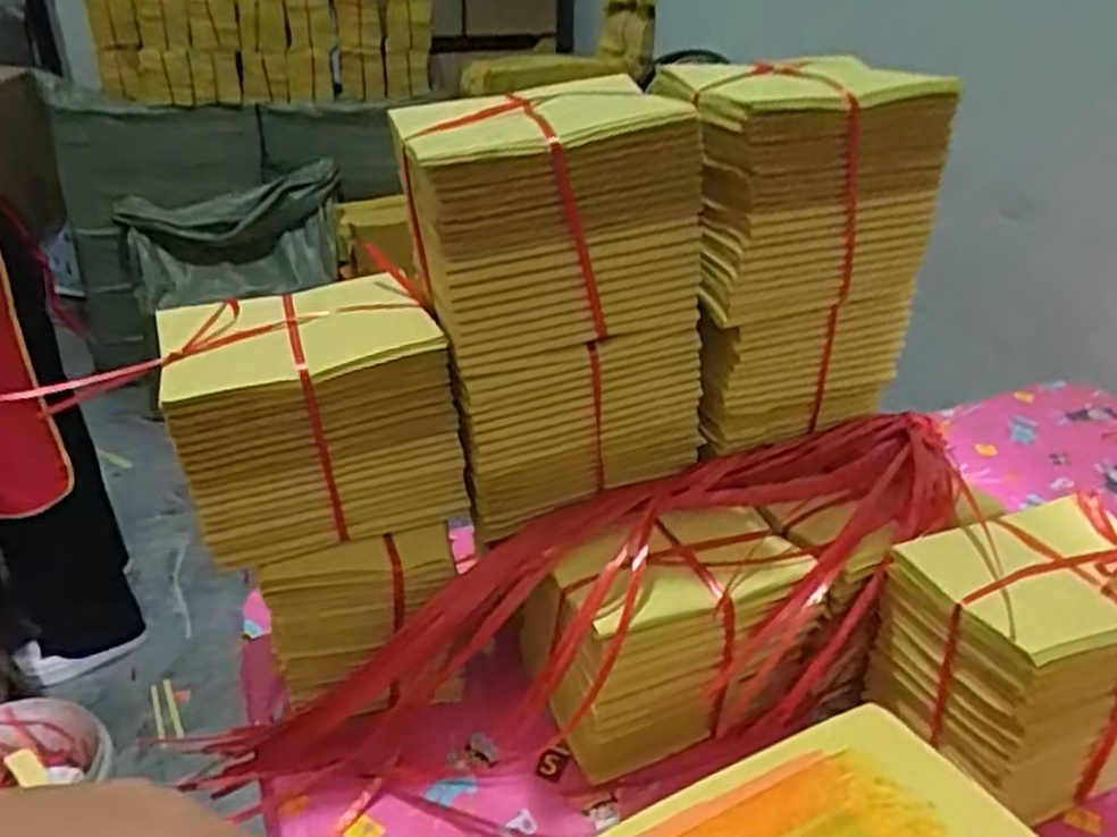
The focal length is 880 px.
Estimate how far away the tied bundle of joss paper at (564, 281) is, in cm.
55.9
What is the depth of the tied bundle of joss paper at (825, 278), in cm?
60.7
